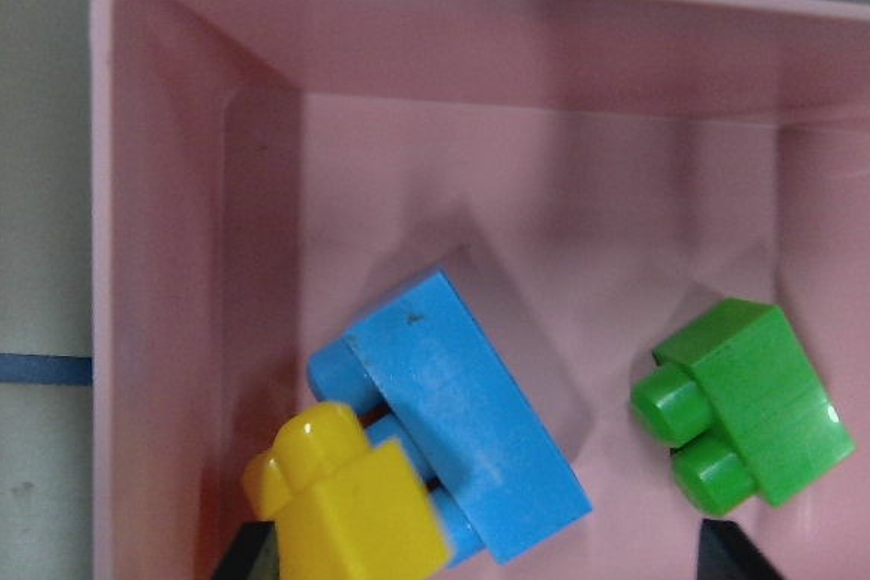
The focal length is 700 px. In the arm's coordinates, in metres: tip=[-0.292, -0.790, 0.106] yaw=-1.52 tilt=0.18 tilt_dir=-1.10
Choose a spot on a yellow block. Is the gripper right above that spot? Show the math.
Yellow block: at (361, 532)
Where the gripper would land: (445, 448)
Offset right in the picture ~ -0.029 m
Offset up in the picture ~ -0.014 m
Picture right, in the arm's axes = (cos(yaw), sin(yaw)) = (cos(-1.52), sin(-1.52)) = (0.051, -0.999)
Picture up, in the arm's axes = (-sin(yaw), cos(yaw)) = (0.999, 0.051)
Move = offset right * picture right + offset up * picture up = -0.029 * (0.051, -0.999) + (-0.014) * (0.999, 0.051) = (-0.015, 0.028) m
New position = tip + move = (-0.292, -0.790) + (-0.015, 0.028) = (-0.307, -0.762) m
Length of the move = sqrt((-0.015)**2 + 0.028**2) = 0.032 m
Lined up (within 0.02 m)? 0.032 >= 0.02, so no
